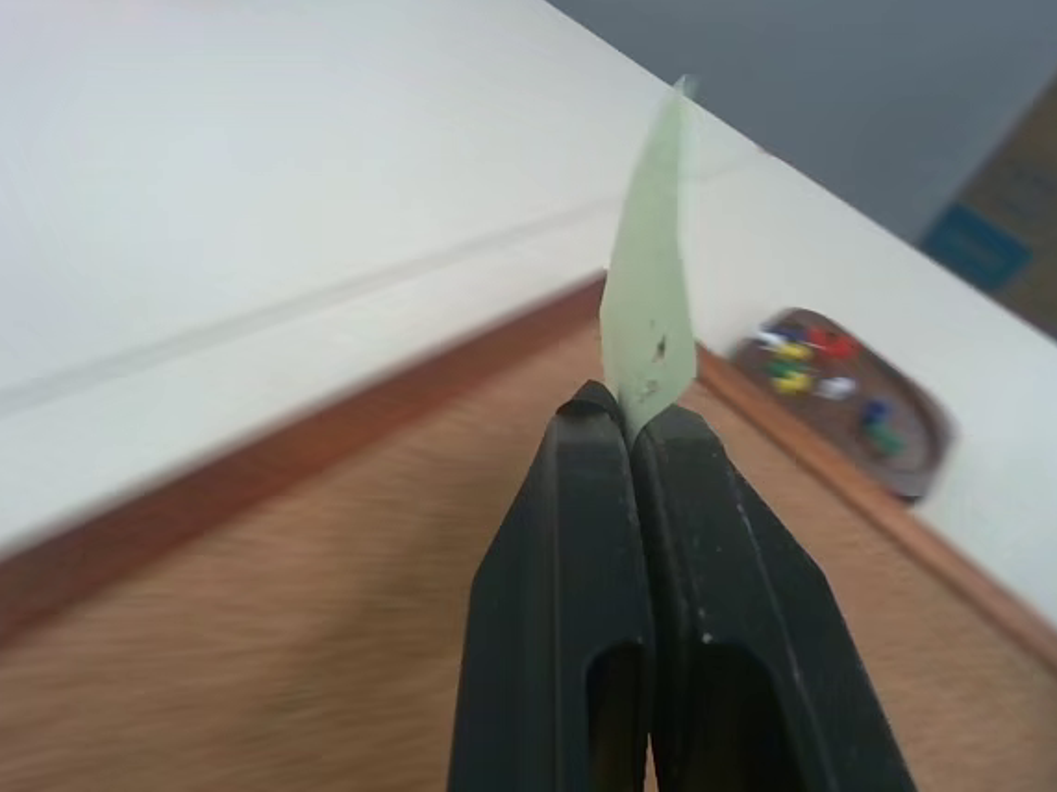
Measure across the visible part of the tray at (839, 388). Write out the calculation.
Physical size ≈ 8.6 cm
Edge pixels: (761, 327), (940, 467)
Apparent size = √((940 - 761)² + (467 - 327)²) = 227 px
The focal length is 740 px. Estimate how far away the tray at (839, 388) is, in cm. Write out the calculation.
Depth = focal length · physical size / apparent size = 740 · 8.6 / 227 = 28.0 cm
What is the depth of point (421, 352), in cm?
22.9
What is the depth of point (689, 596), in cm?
6.0
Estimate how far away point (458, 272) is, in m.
0.270
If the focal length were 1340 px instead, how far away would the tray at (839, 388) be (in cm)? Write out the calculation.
Depth = focal length · physical size / apparent size = 1340 · 8.6 / 227 = 50.8 cm
